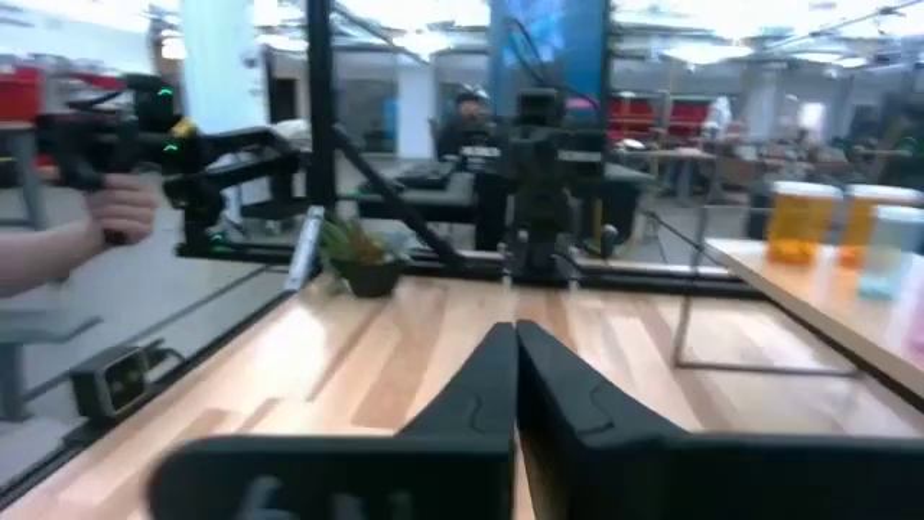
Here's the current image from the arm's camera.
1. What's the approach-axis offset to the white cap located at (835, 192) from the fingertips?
About 12.4 inches
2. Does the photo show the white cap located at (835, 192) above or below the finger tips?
Above
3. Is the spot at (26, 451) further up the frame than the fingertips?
No
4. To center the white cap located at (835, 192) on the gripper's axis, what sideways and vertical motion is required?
Right by 12.5 inches / down by 1.2 inches
